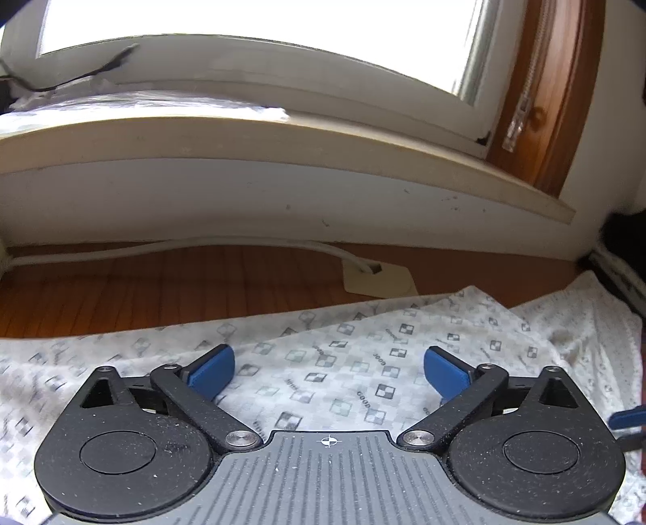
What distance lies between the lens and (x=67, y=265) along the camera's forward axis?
16.8cm

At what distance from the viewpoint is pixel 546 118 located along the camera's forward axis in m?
0.294

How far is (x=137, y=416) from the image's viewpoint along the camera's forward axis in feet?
0.198

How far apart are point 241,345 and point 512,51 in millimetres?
500

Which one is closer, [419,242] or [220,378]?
[220,378]

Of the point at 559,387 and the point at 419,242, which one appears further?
the point at 419,242

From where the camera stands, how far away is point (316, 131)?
0.592 ft

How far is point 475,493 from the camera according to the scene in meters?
0.043

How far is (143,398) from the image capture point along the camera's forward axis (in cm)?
8.1

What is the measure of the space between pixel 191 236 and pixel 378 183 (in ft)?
0.546

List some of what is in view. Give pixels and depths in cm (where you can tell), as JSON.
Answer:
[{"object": "white cable", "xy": [159, 247]}, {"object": "window sill", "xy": [282, 137]}, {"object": "beige plate", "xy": [379, 278], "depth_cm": 25.7}, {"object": "brown wooden table", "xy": [162, 290], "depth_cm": 18.1}, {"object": "white garment", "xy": [363, 343], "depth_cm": 17.1}]

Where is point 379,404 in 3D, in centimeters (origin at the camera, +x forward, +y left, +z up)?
(13.5, -2.2, -5.8)

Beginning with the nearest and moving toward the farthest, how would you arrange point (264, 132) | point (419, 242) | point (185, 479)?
point (185, 479)
point (264, 132)
point (419, 242)

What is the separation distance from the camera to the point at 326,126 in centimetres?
19.4

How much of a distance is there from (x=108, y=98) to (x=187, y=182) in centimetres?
10.7

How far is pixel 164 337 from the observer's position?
14.8 centimetres

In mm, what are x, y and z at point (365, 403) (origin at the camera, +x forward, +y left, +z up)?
(134, -16, -58)

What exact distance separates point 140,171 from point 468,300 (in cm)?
27.5
